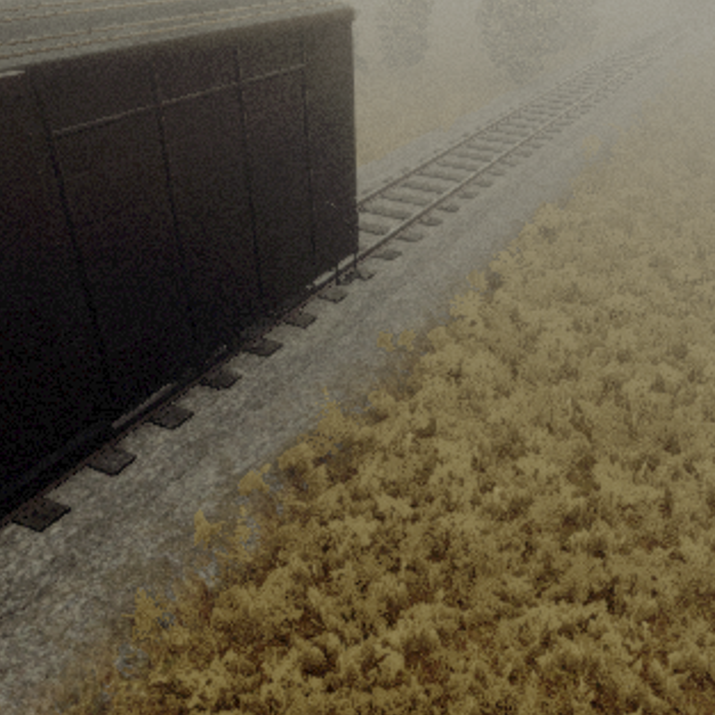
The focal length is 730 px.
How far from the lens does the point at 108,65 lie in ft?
23.3

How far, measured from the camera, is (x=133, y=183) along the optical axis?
306 inches

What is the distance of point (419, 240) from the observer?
15475 mm

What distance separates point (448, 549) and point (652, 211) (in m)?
12.6

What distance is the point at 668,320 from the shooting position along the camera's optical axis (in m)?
12.6

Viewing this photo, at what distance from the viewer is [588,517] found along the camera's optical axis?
9.27 m

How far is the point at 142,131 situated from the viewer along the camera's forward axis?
771 cm

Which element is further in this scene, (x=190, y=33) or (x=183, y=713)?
(x=190, y=33)

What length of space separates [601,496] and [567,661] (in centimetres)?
248

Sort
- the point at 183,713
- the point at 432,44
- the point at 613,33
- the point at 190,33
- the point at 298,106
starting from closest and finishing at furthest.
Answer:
the point at 183,713 → the point at 190,33 → the point at 298,106 → the point at 432,44 → the point at 613,33

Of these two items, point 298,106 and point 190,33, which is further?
point 298,106

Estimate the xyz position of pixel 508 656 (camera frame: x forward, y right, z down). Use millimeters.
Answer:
(7483, 1610, 3122)

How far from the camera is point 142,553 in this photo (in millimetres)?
8428

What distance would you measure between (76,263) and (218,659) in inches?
161

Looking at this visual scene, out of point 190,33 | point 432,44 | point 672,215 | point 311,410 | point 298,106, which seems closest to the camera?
point 190,33

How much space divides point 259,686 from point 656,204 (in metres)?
15.0

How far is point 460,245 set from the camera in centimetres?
1563

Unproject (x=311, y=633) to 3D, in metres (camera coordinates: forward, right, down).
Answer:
(8.01, -0.44, 2.98)

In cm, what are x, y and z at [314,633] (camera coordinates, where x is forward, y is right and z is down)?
(802, -42, 299)

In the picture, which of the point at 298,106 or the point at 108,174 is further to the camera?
the point at 298,106

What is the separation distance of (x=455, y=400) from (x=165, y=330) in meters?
4.30

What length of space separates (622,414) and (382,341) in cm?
400

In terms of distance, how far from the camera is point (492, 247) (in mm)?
15628
